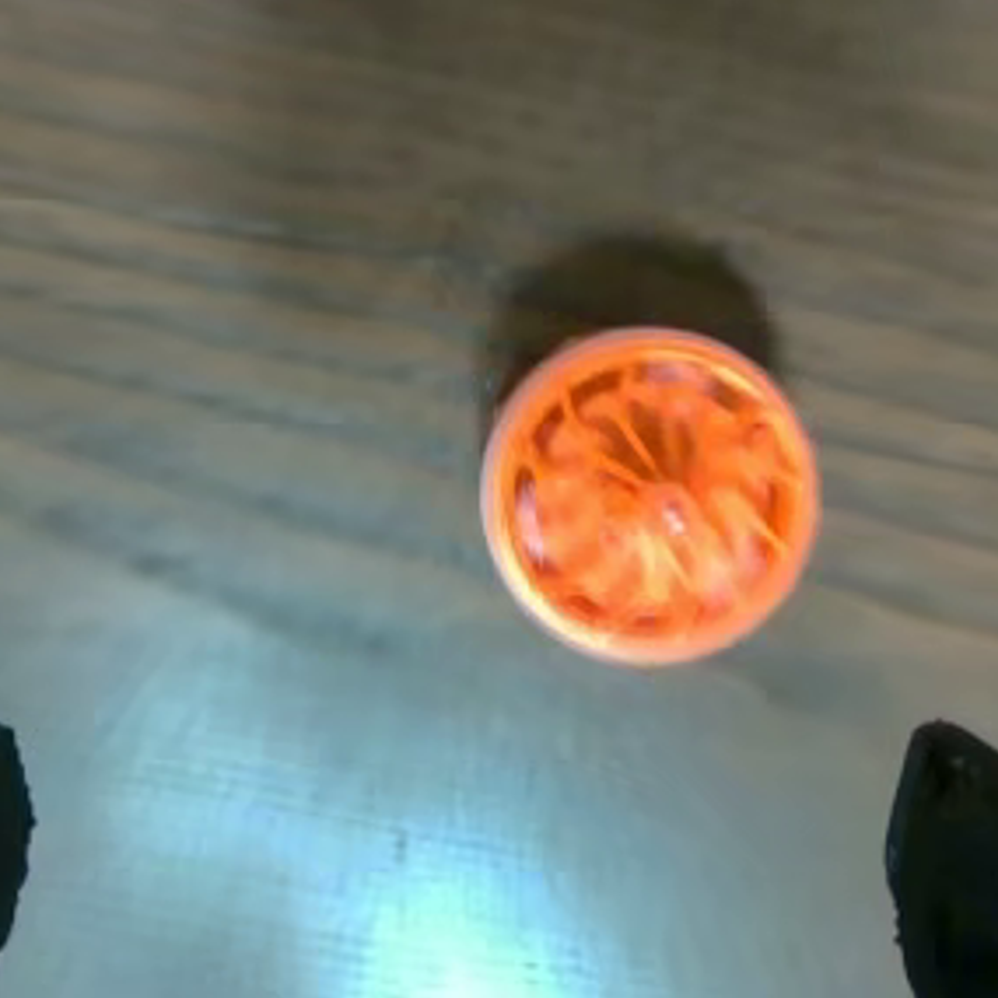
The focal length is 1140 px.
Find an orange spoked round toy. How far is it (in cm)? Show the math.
Position in the image: (653, 481)
Edges: (481, 497), (817, 497)
Size in pixels = 817 − 481 = 336 px
Actual size ≈ 5.1 cm
Distance = focal length × actual size ÷ size in pixels = 1140 × 5.1 ÷ 336 = 17.3 cm
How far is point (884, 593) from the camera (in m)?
0.201
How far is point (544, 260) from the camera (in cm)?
19.4
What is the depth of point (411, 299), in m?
0.194
